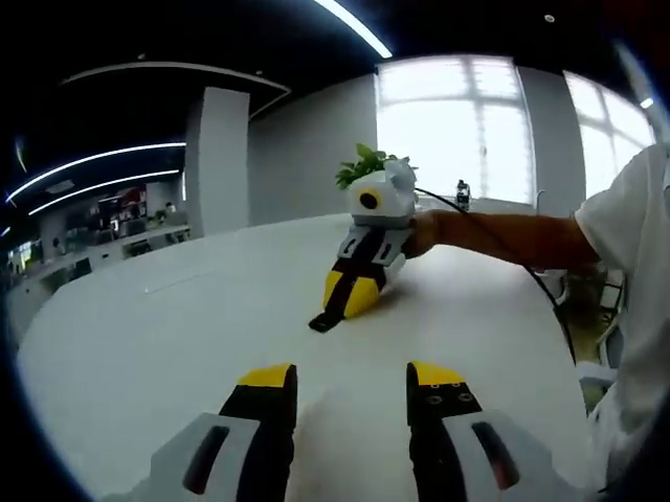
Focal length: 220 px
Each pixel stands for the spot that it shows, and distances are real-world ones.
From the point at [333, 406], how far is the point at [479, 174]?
233.9 cm

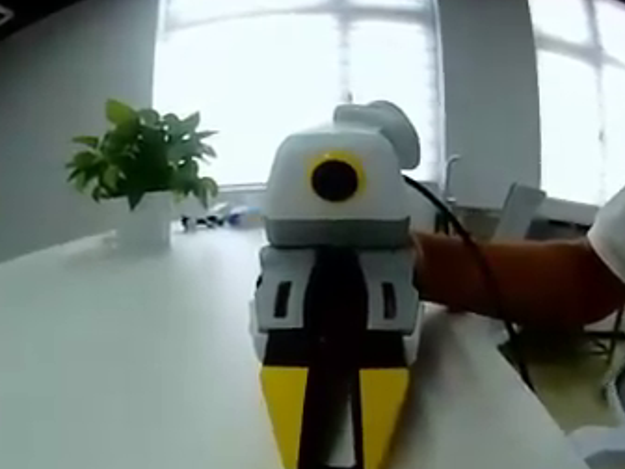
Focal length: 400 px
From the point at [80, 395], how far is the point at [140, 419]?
5.9 cm

